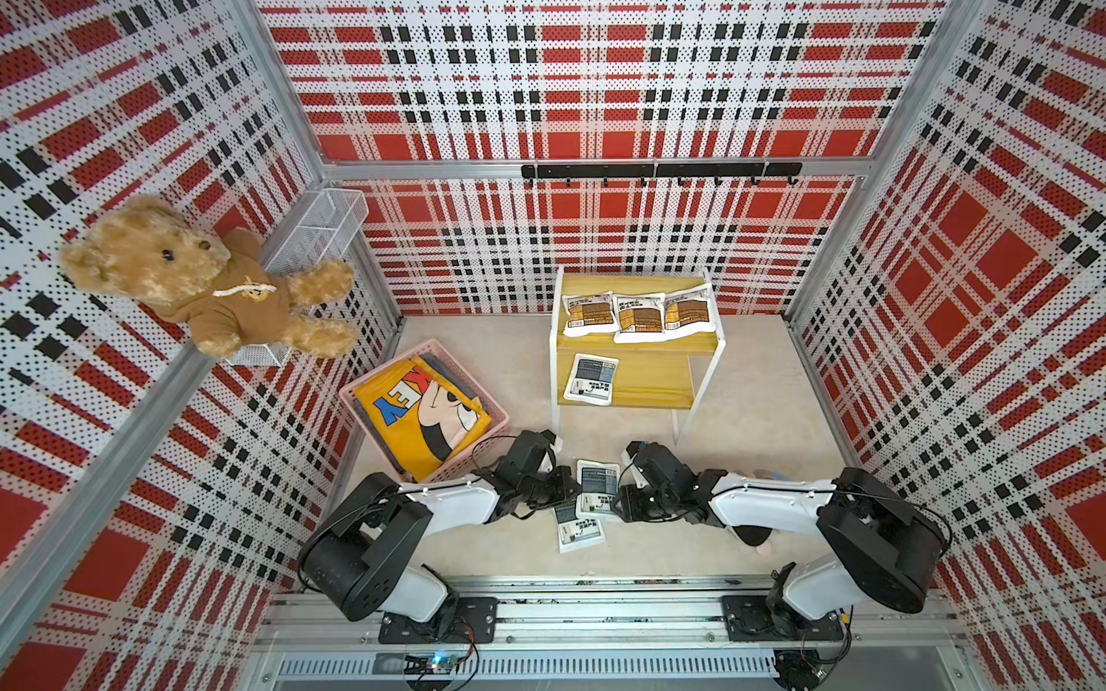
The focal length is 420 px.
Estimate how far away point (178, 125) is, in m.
0.607
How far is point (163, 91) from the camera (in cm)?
58.4
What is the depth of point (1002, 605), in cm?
67.1
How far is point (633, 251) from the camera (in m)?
1.136
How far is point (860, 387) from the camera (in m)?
0.999
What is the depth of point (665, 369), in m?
0.930
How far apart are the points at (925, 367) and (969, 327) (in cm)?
11.2
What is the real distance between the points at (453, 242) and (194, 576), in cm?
81.4
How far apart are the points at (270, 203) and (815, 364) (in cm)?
133.7
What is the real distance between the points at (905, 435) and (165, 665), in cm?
129.2
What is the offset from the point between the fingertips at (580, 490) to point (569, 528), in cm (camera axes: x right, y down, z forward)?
-2.2, 6.4, -3.9
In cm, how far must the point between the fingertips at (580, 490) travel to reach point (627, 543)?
13.7
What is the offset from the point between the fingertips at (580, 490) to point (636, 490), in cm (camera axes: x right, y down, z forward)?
10.6, -2.9, -9.0
